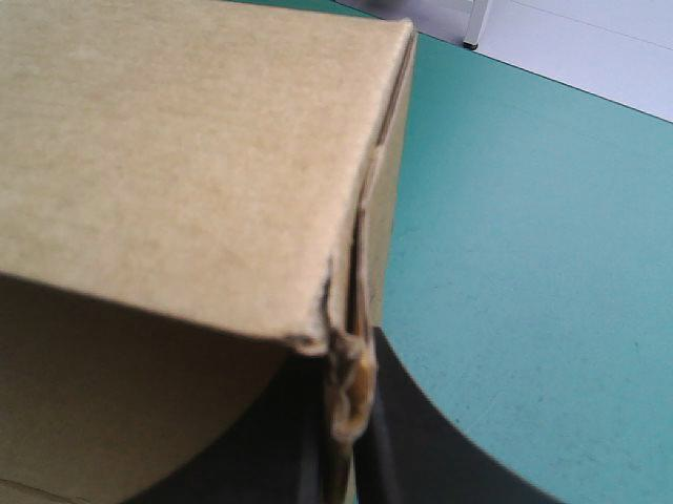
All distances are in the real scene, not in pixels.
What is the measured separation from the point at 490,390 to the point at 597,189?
0.606 ft

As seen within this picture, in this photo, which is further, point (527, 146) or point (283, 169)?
point (527, 146)

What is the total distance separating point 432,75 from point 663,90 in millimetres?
208

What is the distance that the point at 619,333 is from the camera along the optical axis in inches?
12.11

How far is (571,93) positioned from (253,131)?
0.419 meters

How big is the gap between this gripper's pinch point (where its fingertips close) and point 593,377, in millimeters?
226

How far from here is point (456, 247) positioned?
0.340 meters

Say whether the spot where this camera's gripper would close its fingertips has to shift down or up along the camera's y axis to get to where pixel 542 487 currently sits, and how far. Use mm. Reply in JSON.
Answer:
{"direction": "down", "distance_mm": 94}

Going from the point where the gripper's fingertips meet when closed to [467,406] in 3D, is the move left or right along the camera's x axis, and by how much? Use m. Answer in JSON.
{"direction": "right", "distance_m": 0.069}

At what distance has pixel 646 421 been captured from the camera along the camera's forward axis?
0.277 m

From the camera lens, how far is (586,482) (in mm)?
257

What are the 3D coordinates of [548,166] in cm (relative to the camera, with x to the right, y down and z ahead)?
(16.0, -4.6, 39.2)

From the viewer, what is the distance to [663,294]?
1.071ft

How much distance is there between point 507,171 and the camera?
0.385 metres

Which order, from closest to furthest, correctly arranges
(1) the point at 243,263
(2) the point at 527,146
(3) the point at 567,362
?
(1) the point at 243,263, (3) the point at 567,362, (2) the point at 527,146

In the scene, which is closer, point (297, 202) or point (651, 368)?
point (297, 202)

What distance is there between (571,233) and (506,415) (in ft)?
0.460

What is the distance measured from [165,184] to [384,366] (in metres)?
0.054

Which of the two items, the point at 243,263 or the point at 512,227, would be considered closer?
the point at 243,263

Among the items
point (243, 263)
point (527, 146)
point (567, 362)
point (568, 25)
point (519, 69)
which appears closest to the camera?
point (243, 263)

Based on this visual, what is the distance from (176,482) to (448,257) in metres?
0.287

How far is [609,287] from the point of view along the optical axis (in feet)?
1.074

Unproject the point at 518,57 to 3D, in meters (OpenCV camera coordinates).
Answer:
(0.173, -0.160, 0.491)

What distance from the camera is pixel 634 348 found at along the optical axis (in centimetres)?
30.2

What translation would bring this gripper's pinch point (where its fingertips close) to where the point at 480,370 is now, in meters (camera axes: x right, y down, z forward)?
(0.079, 0.047, 0.167)

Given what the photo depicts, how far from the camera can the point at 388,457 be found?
70mm

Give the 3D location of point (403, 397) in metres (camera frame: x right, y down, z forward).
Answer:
(0.011, 0.029, 0.088)
